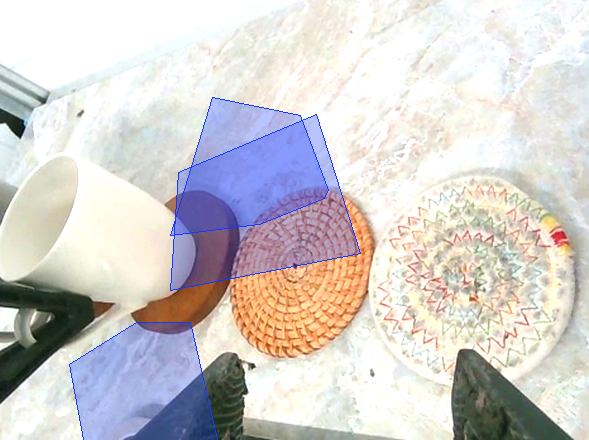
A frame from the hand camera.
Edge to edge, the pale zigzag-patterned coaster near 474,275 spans 103 mm.
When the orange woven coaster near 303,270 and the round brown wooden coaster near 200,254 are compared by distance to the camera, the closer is the orange woven coaster.
